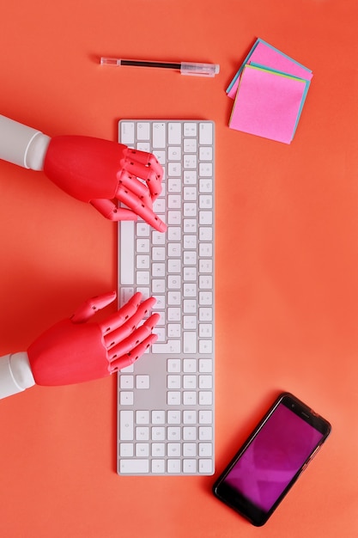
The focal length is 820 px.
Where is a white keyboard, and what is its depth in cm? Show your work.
Location: (179, 303)
Endpoints: (166, 473), (177, 120)
Size in pixels = sqrt((177 - 166)^2 + (473 - 120)^2) = 353 px
Physical size ≈ 41.9 cm
Distance = focal length * physical size / size in pixels = 820 * 41.9 / 353 = 97.3 cm
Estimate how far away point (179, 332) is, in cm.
97.8
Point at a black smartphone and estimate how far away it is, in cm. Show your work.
Location: (271, 458)
Endpoints: (235, 510), (309, 408)
Size in pixels = sqrt((309 - 235)^2 + (510 - 408)^2) = 126 px
Physical size ≈ 15.0 cm
Distance = focal length * physical size / size in pixels = 820 * 15.0 / 126 = 97.6 cm
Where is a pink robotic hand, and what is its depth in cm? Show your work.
Location: (93, 342)
Endpoints: (33, 369), (158, 314)
Size in pixels = sqrt((158 - 33)^2 + (369 - 314)^2) = 137 px
Physical size ≈ 14.9 cm
Distance = focal length * physical size / size in pixels = 820 * 14.9 / 137 = 89.2 cm
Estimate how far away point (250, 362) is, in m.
0.989
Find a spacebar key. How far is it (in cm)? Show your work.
Location: (126, 253)
Endpoints: (126, 284), (127, 221)
Size in pixels = sqrt((127 - 126)^2 + (284 - 221)^2) = 63 px
Physical size ≈ 7.5 cm
Distance = focal length * physical size / size in pixels = 820 * 7.5 / 63 = 97.6 cm
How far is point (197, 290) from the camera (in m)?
0.978
